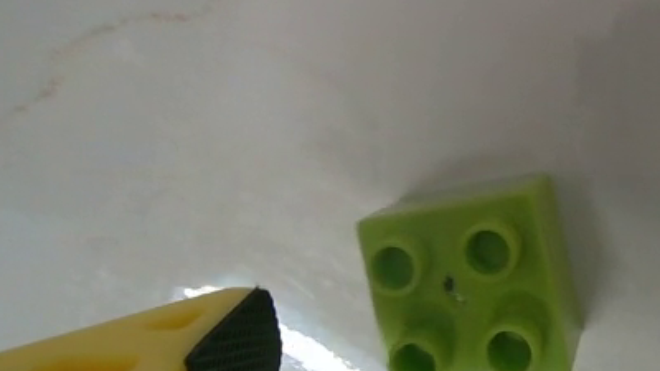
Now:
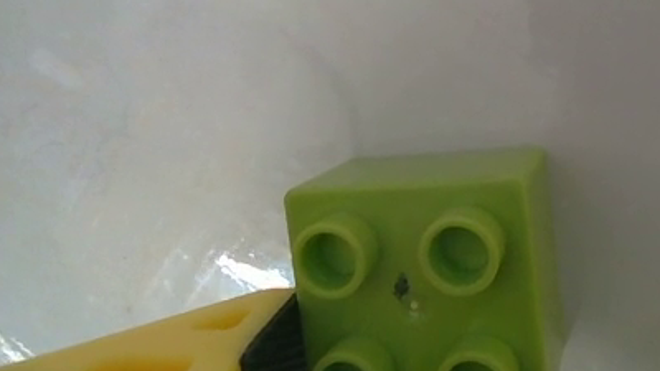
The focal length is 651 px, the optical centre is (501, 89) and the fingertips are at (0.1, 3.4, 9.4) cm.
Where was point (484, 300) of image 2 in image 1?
[509, 285]
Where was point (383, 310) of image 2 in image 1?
[436, 302]
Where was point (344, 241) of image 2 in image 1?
[403, 252]
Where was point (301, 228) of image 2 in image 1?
[371, 245]
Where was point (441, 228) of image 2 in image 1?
[472, 233]
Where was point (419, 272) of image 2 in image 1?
[460, 269]
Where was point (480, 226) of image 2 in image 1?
[501, 229]
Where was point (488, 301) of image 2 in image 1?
[512, 285]
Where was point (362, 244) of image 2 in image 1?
[416, 253]
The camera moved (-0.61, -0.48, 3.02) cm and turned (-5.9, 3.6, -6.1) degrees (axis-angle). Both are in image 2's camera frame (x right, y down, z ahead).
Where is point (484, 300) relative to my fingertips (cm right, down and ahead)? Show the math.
Same point in image 1: (509, 285)
Lens distortion: small
Corrected for the turn = (509, 285) rotated by (5.9, -3.6, 6.1) degrees = (452, 212)
Disparity in y = 212 − 300 = -88 px
Pixels from centre = 212 − 89 = 123 px
Depth = (focal length × move down − pixels from centre × move ahead) / disparity = (651 × (-0.48) − 123 × 3.02) / (-88) = (-312.48 − 371.46) / (-88) = -683.94 / (-88) = 7.8 cm
Right of the camera = (x − centre x) × depth / focal length = (484 − 501) × 7.8 / 651 = -0.2 cm
Down from the camera = (y − centre y) × depth / focal length = (300 − 89) × 7.8 / 651 = 2.5 cm
Offset = (right, down, depth) − fingertips = (-0.2, 2.5, 7.8) − (0.1, 3.4, 9.4) = (-0.3, -0.9, -1.6) cm
Is that point where the fingertips would close? maybe
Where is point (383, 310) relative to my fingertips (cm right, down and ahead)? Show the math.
Same point in image 1: (436, 302)
Lens distortion: small
Corrected for the turn = (436, 302) rotated by (5.9, -3.6, 6.1) degrees = (378, 222)
Disparity in y = 222 − 310 = -88 px
Pixels from centre = 222 − 89 = 133 px
Depth = (focal length × move down − pixels from centre × move ahead) / disparity = (651 × (-0.48) − 133 × 3.02) / (-88) = (-312.48 − 401.66) / (-88) = -714.14 / (-88) = 8.1 cm
Right of the camera = (x − centre x) × depth / focal length = (383 − 501) × 8.1 / 651 = -1.5 cm
Down from the camera = (y − centre y) × depth / focal length = (310 − 89) × 8.1 / 651 = 2.7 cm
Offset = (right, down, depth) − fingertips = (-1.5, 2.7, 8.1) − (0.1, 3.4, 9.4) = (-1.6, -0.7, -1.3) cm
Is that point where the fingertips would close? maybe
